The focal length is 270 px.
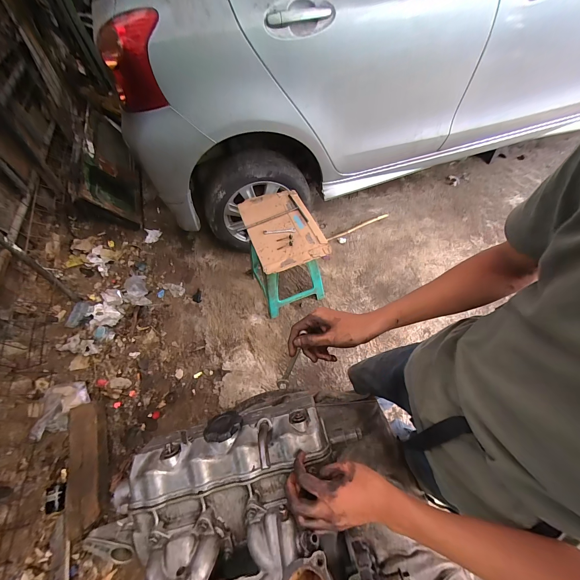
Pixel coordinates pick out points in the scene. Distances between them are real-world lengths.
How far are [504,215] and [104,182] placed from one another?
2473mm

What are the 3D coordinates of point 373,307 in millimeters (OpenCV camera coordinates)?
(444, 95, 1450)

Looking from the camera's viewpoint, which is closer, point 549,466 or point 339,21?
point 549,466

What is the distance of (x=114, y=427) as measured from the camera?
3.863ft

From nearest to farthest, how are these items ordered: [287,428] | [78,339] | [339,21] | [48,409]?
[287,428]
[339,21]
[48,409]
[78,339]

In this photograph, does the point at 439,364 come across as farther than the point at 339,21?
No

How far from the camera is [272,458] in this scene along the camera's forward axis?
418mm

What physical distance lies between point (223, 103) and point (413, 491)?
139.0 centimetres

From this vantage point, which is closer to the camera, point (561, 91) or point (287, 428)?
point (287, 428)

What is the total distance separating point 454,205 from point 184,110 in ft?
5.318

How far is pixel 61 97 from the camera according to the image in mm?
1754

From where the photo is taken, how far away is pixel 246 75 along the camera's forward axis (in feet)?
3.193

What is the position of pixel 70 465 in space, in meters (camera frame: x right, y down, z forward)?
(-0.849, 0.680, 1.050)

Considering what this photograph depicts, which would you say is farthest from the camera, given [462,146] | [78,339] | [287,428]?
[462,146]

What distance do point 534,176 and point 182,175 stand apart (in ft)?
7.365

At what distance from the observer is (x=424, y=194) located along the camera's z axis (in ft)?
5.898

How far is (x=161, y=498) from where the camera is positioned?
1.332ft

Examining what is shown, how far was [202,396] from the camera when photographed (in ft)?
4.167

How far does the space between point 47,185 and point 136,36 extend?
101.4 centimetres

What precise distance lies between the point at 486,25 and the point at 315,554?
201.5 centimetres

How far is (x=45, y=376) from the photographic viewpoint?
1.173m

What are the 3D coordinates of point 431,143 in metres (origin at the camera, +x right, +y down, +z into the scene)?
(0.696, -0.723, 1.337)

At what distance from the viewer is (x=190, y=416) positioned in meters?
1.238
